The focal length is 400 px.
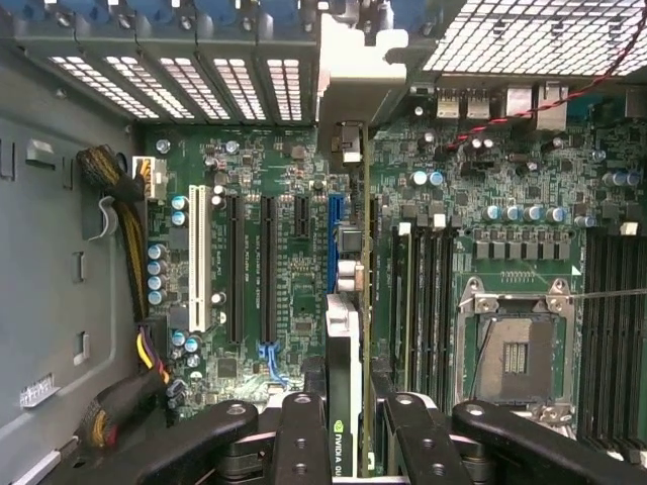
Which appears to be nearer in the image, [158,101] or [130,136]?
[158,101]

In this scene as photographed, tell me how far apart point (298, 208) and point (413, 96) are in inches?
3.72

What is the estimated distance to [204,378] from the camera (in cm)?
24.7

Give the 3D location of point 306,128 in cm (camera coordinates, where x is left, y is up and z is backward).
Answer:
(1.0, 7.3, -24.4)

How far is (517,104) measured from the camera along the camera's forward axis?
0.219 metres

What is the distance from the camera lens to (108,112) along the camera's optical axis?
20.8 cm

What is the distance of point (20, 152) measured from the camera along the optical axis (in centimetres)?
14.7

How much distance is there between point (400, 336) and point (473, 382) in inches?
2.24

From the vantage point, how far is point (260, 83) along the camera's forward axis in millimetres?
172

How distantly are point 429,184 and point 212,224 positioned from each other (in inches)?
5.34

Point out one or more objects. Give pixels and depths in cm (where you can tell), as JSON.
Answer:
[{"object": "gpu", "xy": [344, 303]}, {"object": "green motherboard", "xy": [284, 333], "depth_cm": 24.8}, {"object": "empty CPU socket", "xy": [516, 348], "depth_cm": 25.2}]

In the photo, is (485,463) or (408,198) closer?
(485,463)

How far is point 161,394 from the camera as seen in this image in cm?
23.2

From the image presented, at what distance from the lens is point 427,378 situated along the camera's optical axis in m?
0.249

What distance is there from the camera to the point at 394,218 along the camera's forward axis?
9.72 inches

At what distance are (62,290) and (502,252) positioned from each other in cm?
23.6

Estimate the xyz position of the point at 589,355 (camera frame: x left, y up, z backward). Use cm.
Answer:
(-17.1, -6.9, -25.2)

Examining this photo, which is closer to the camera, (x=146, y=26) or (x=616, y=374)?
(x=146, y=26)
